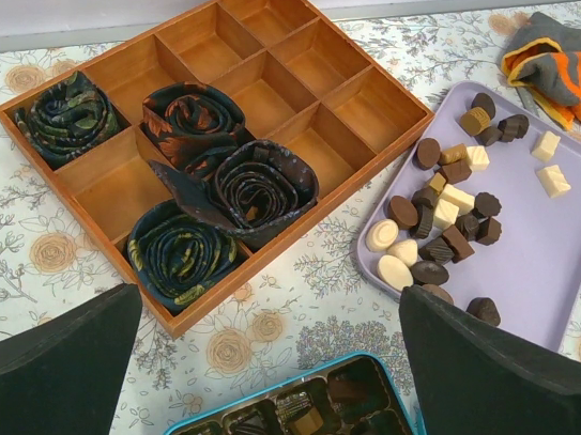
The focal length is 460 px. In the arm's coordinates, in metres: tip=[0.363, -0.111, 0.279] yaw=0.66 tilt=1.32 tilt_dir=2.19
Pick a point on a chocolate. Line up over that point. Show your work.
Chocolate: pixel (402, 211)
Where the gripper would land: (224, 392)
Offset right in the picture ≈ 0.168 m
Offset up in the picture ≈ 0.176 m
Picture right, in the arm's axes = (cos(yaw), sin(yaw)) = (cos(0.66), sin(0.66)) = (0.790, 0.613)
Picture up, in the arm's axes = (-sin(yaw), cos(yaw)) = (-0.613, 0.790)
Move = offset right * picture right + offset up * picture up = 0.168 * (0.790, 0.613) + 0.176 * (-0.613, 0.790) = (0.025, 0.242) m
New position = tip + move = (0.363, -0.111) + (0.025, 0.242) = (0.388, 0.131) m
Length of the move = sqrt(0.025^2 + 0.242^2) = 0.243 m
Lined up to begin with (within 0.02 m)? 0.243 >= 0.02, so no
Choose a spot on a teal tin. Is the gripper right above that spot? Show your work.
Teal tin: pixel (370, 419)
Where the gripper would land: (224, 392)
Offset right in the picture ≈ 0.113 m
Offset up in the picture ≈ -0.022 m
Picture right, in the arm's axes = (cos(yaw), sin(yaw)) = (cos(0.66), sin(0.66)) = (0.790, 0.613)
Picture up, in the arm's axes = (-sin(yaw), cos(yaw)) = (-0.613, 0.790)
Move = offset right * picture right + offset up * picture up = 0.113 * (0.790, 0.613) + (-0.022) * (-0.613, 0.790) = (0.103, 0.052) m
New position = tip + move = (0.363, -0.111) + (0.103, 0.052) = (0.466, -0.059) m
Length of the move = sqrt(0.103^2 + 0.052^2) = 0.115 m
Lined up (within 0.02 m)? 0.115 >= 0.02, so no
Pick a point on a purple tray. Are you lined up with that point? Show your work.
Purple tray: pixel (522, 272)
Where the gripper would land: (224, 392)
Offset right in the picture ≈ 0.302 m
Offset up in the picture ≈ 0.126 m
Picture right, in the arm's axes = (cos(yaw), sin(yaw)) = (cos(0.66), sin(0.66)) = (0.790, 0.613)
Picture up, in the arm's axes = (-sin(yaw), cos(yaw)) = (-0.613, 0.790)
Move = offset right * picture right + offset up * picture up = 0.302 * (0.790, 0.613) + 0.126 * (-0.613, 0.790) = (0.161, 0.285) m
New position = tip + move = (0.363, -0.111) + (0.161, 0.285) = (0.524, 0.174) m
Length of the move = sqrt(0.161^2 + 0.285^2) = 0.327 m
Lined up (within 0.02 m)? 0.327 >= 0.02, so no
